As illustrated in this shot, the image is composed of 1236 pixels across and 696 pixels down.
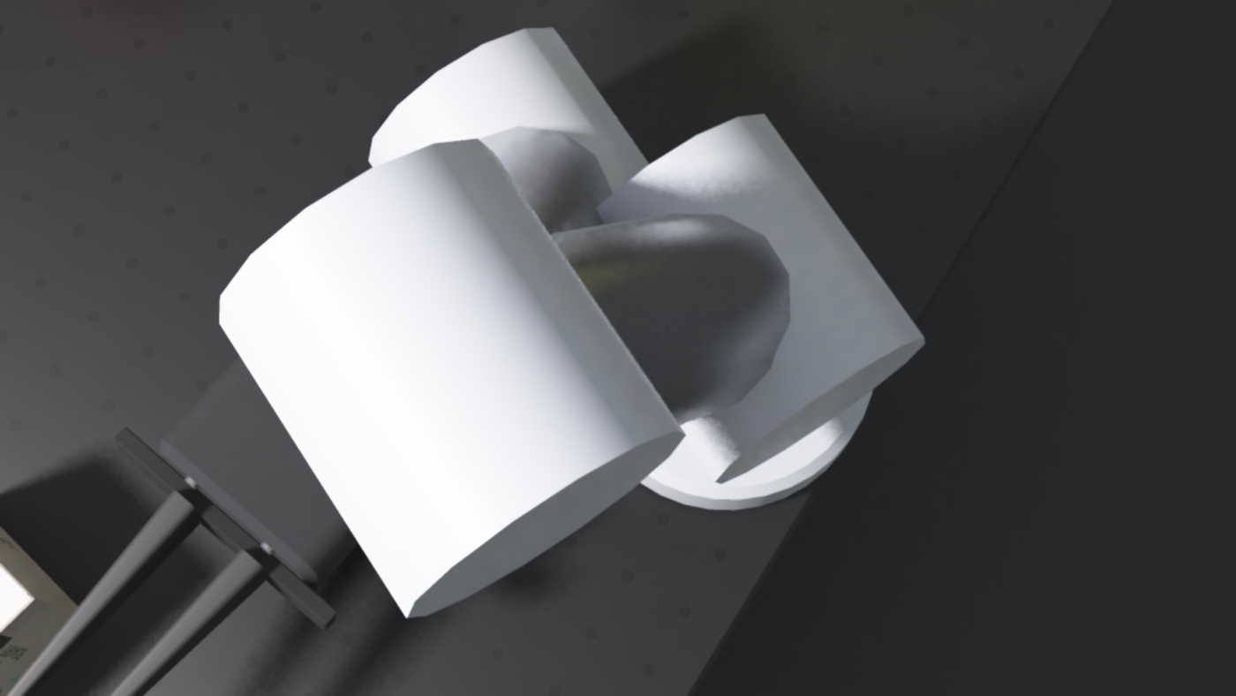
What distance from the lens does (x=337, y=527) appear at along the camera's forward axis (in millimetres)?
658

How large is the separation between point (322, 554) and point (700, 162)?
7.16 inches

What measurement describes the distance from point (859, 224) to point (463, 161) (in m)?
0.32

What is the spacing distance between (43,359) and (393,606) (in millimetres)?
171

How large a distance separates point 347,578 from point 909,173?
0.910ft

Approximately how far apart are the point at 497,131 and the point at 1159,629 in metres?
0.96

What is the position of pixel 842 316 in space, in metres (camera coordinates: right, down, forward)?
(0.072, -0.010, 0.626)

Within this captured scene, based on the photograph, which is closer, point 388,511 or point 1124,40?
point 388,511

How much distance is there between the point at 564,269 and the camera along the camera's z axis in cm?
50.3

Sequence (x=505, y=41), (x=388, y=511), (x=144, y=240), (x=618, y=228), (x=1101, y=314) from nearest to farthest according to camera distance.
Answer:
1. (x=388, y=511)
2. (x=618, y=228)
3. (x=505, y=41)
4. (x=144, y=240)
5. (x=1101, y=314)

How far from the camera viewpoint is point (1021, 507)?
4.914 ft

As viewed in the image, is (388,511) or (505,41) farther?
(505,41)

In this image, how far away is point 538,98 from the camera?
692 millimetres

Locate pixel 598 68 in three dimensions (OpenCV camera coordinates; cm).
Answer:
(-0.8, -11.5, 80.3)

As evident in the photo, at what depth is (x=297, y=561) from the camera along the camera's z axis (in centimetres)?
65.3

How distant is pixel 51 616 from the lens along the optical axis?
710 mm

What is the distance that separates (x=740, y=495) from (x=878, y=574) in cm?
77.9

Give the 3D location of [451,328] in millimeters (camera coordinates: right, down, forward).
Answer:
(-41, -5, 476)

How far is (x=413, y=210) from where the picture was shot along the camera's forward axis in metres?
0.48

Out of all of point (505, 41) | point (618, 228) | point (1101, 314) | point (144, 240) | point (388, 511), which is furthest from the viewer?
point (1101, 314)

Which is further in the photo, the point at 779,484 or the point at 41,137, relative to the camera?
the point at 41,137

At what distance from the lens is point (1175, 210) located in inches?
61.11

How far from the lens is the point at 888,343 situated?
0.63 metres
